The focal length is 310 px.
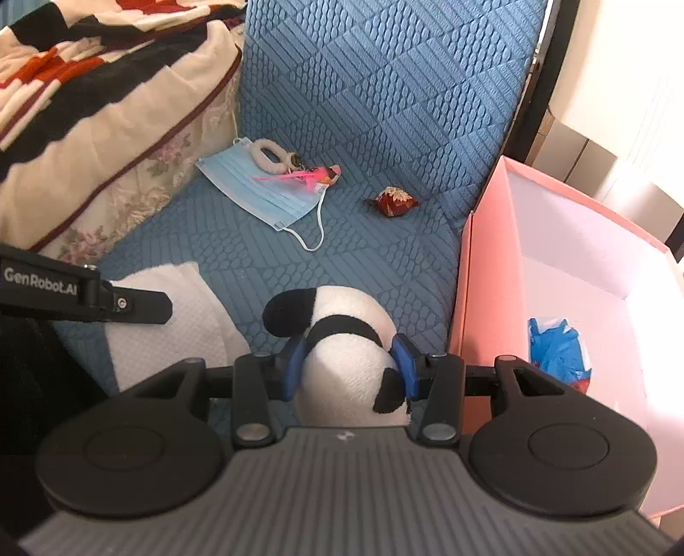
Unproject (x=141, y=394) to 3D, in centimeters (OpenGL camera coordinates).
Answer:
(-5.2, -3.3, -6.2)

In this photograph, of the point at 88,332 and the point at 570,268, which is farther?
the point at 570,268

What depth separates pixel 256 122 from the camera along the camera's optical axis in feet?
1.337

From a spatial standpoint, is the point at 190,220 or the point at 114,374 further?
the point at 190,220

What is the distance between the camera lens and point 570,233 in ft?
1.057

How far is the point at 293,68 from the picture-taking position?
1.129 ft

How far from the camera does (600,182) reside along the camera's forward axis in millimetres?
783

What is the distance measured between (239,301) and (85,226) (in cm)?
19.4

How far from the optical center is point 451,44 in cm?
26.5

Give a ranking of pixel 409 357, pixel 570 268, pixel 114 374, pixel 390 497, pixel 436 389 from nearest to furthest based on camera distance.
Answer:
pixel 390 497 → pixel 436 389 → pixel 409 357 → pixel 114 374 → pixel 570 268

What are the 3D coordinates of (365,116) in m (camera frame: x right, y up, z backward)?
(0.021, 0.182, -0.363)

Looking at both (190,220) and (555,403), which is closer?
(555,403)

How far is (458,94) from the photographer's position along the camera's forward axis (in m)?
0.298

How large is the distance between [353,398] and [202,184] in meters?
0.362

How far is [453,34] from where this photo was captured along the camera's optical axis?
25.7 cm

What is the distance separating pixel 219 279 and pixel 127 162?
167 mm

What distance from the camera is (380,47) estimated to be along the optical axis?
0.966 feet

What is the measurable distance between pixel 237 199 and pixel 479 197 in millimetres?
297

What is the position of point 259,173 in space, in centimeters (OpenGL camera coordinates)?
(-12.2, 12.1, -40.5)

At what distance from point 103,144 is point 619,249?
61.8cm

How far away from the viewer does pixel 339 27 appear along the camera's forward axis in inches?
11.48

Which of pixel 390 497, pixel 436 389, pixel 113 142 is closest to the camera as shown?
pixel 390 497

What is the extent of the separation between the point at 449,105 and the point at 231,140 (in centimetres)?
30.6
